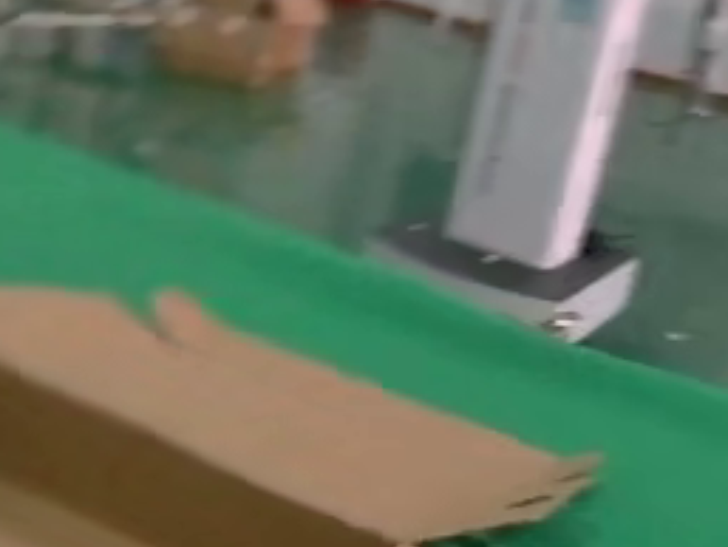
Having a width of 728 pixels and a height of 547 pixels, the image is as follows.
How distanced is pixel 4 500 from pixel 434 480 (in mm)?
197

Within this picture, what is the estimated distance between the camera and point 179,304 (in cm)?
73.6

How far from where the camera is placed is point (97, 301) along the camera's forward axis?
2.231 ft

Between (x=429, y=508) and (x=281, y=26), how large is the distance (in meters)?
5.13

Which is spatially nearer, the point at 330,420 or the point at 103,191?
the point at 330,420

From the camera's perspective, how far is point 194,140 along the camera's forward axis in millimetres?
4376

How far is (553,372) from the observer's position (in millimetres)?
762

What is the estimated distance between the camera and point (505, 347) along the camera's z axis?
0.79 metres

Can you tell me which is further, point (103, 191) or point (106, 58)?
point (106, 58)

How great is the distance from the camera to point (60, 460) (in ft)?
1.70

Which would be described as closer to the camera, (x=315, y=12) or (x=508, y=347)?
(x=508, y=347)

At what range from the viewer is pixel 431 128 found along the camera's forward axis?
202.35 inches

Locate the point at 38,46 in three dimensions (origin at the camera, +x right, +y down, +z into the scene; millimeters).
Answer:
(-1455, -1023, 5302)

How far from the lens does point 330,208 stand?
12.868 feet

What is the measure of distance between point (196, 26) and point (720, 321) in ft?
10.11

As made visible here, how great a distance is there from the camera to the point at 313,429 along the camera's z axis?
0.59 metres

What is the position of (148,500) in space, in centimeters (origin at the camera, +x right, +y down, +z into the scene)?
(-9.3, 9.9, 50.0)

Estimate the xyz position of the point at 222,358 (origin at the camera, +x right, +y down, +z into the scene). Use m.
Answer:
(-0.084, 0.052, 0.695)

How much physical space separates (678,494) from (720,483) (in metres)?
0.04

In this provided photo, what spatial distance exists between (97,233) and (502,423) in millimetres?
358

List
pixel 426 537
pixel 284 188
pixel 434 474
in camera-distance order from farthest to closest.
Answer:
pixel 284 188 > pixel 434 474 > pixel 426 537

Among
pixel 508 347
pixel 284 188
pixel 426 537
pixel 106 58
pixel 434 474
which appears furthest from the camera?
pixel 106 58

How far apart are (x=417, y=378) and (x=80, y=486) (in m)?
0.26
